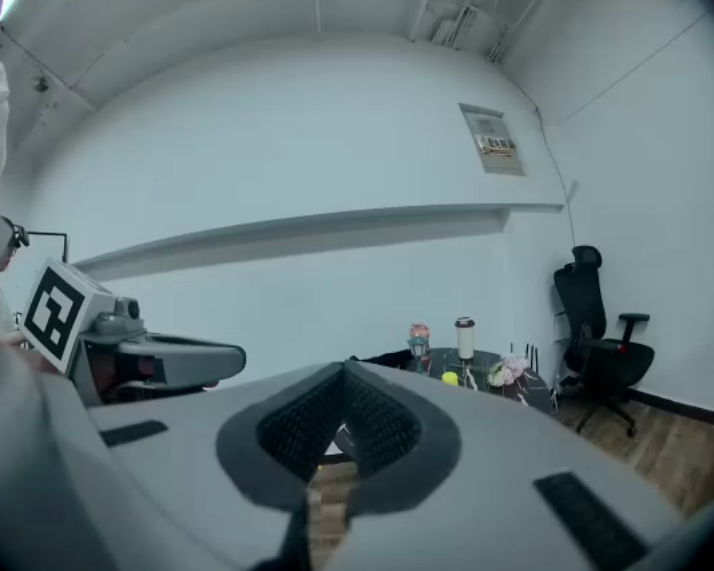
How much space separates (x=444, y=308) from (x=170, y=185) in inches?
68.24

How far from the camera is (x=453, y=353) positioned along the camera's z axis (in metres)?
0.959

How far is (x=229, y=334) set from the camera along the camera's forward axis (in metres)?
1.001

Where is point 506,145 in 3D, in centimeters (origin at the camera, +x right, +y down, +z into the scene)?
(109.3, -97.2, 106.8)

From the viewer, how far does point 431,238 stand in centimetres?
112.7

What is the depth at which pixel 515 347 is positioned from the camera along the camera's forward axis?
3.861 ft

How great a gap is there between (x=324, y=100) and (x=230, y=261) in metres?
1.071

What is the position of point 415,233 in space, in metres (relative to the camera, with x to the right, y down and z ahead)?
(0.337, -0.296, 1.115)

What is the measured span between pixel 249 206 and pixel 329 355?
2.847ft

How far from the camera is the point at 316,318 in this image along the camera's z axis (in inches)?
41.65

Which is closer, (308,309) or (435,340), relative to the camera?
(308,309)

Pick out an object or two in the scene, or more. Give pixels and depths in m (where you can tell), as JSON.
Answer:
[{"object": "yellow cup", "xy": [449, 379]}, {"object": "distant table", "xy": [479, 373], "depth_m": 0.722}, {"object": "office chair", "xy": [592, 326]}, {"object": "bottle", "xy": [463, 336], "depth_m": 0.856}]

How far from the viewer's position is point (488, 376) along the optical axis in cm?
62.8

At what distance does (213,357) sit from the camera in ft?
0.413

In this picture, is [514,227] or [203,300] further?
[514,227]

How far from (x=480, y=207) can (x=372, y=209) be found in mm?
714

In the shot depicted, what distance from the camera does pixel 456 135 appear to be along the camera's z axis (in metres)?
0.977
